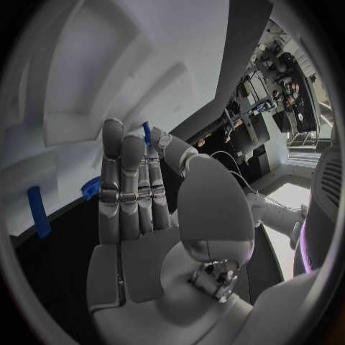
Operator: the depth at pixel (x=154, y=108), in centimetres? No need to be exact. Number only.
Robot: 11
Operator: distance from camera to pixel (x=174, y=127), in centimetres? No need to be exact. Number only.
Robot: 23
Operator: From the camera, how far is pixel (x=185, y=97), in centimetres? No need to be exact. Number only.
Robot: 12
Operator: Find out if pixel (x=207, y=117) is farther than 22 centimeters from the camera
True or false?
Robot: True
Operator: Work out how far pixel (x=98, y=156) is from the camera's viewpoint. (in centimetres) No need to be exact. Number only.
Robot: 12
Operator: Does pixel (x=131, y=124) sit beyond the 20 centimeters mark from the camera? True or false?
Robot: False
Operator: What's the spatial distance between pixel (x=131, y=124) and pixel (x=207, y=117), in centimetres? No need to be exact. Number only.
Robot: 34
